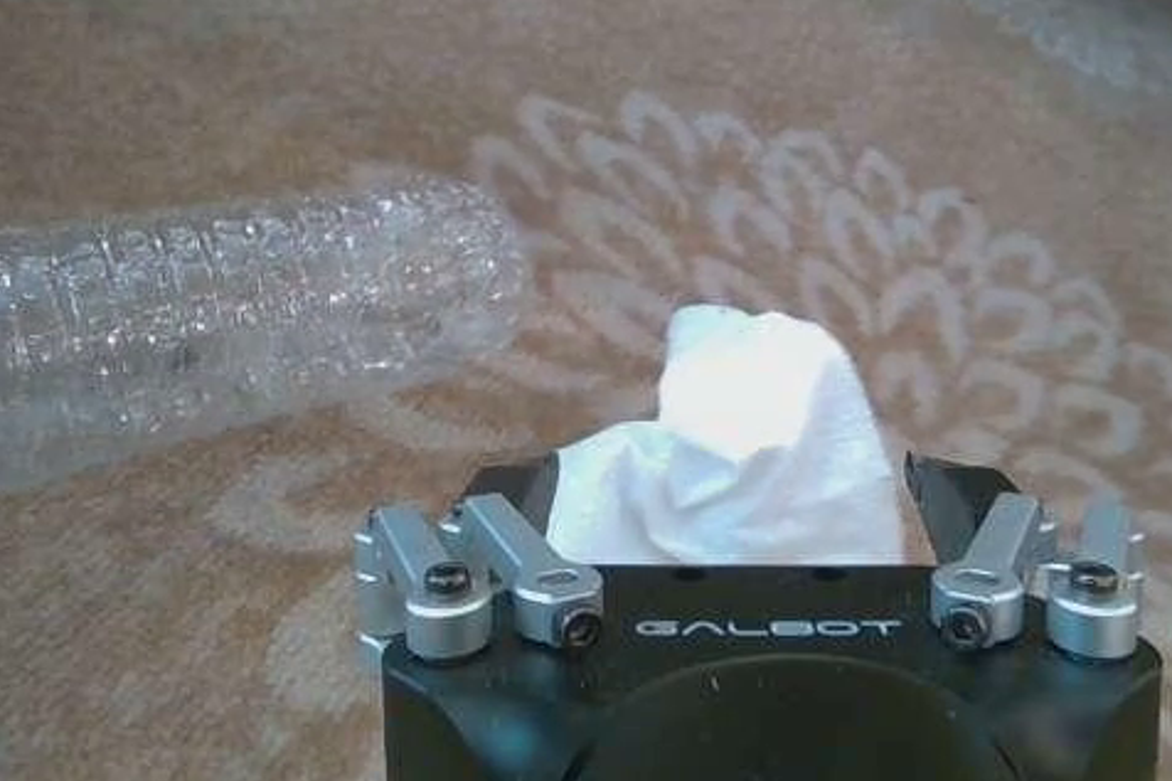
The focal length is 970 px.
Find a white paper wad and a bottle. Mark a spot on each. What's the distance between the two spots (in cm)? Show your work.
White paper wad: pixel (737, 457), depth ≈ 26.7 cm
Bottle: pixel (185, 314), depth ≈ 24.0 cm
Gap in the image plane ≈ 14.5 cm
Depth gap = 26.7 − 24.0 = 2.7 cm
Straight-line distance = √(gap in the image plane² + depth gap²) = √(14.5² + 2.7²) = 14.7 cm
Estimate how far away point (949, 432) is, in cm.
39.3
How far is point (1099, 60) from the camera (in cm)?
80.3
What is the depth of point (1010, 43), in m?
0.756
